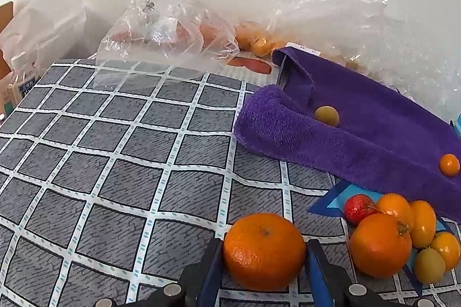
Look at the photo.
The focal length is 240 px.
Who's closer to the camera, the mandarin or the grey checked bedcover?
mandarin
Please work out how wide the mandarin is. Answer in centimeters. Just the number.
3.8
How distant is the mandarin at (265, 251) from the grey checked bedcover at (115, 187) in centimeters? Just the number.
10.2
